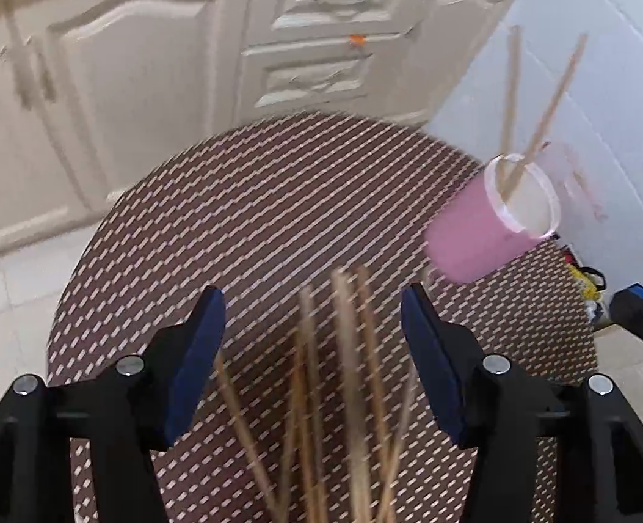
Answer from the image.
Estimate the distance from the camera to the point at 455,477. [centimeters] -> 27.7 cm.
Check if the point at 36,211 is closer to camera than the point at 450,447. Reply YES or NO. -> NO.
what is distance of the point at 268,165 to the camera
[centimeters] -> 34.1 cm.
Not the pixel distance, the real one: how far is the point at 444,145 from the point at 36,211? [centimeters] -> 89.4 cm.
closer one? the point at 256,380 / the point at 301,29 -> The point at 256,380.
Tell me how far into the scene the point at 444,145 sits, measured from the camera. [centimeters] -> 41.6 cm.
Estimate, in the real 3D scene, the distance from the point at 450,447 to the point at 256,380. [centimeters] -> 17.7 cm.
